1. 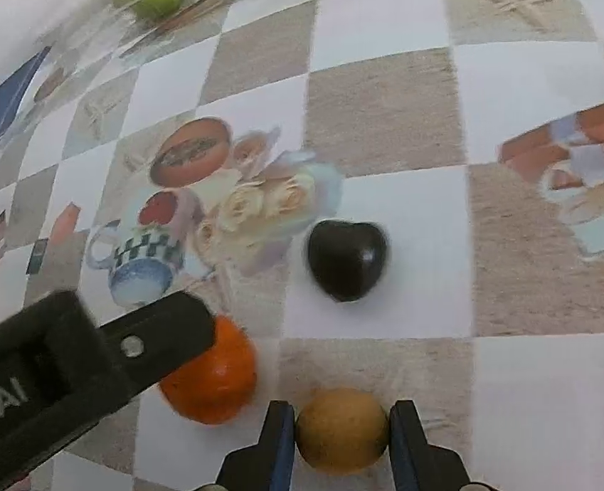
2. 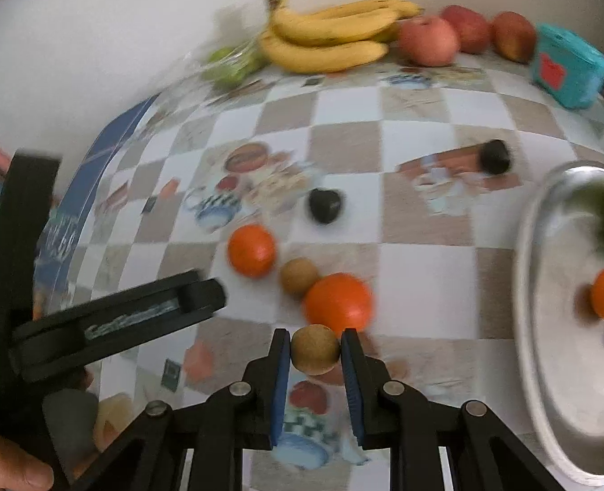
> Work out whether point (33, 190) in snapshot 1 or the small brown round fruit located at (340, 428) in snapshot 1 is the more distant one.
Point (33, 190) in snapshot 1 is further away.
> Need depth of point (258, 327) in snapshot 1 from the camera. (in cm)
Point (258, 327) in snapshot 1 sits about 15.8 centimeters away.
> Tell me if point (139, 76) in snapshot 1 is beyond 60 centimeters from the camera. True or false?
False
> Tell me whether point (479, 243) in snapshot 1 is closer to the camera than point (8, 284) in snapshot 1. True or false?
True
